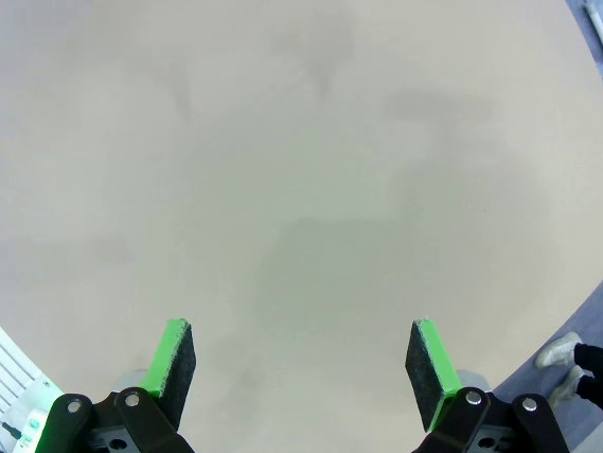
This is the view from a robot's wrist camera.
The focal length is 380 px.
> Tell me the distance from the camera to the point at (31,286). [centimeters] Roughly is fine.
25 cm
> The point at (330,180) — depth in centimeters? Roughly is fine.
27 cm
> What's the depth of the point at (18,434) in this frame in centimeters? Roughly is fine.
36 cm
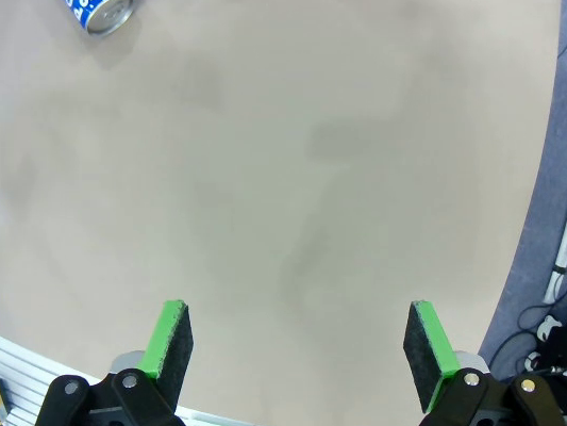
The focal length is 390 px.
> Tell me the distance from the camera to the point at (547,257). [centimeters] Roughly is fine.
124 cm
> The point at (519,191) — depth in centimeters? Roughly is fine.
34 cm
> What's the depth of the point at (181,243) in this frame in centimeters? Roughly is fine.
34 cm
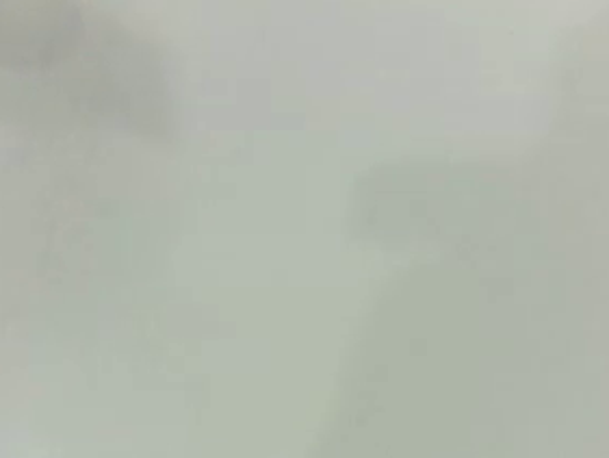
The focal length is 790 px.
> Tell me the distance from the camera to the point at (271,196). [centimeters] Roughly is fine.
34 cm
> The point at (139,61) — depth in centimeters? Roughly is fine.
34 cm
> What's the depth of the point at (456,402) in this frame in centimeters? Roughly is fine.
34 cm
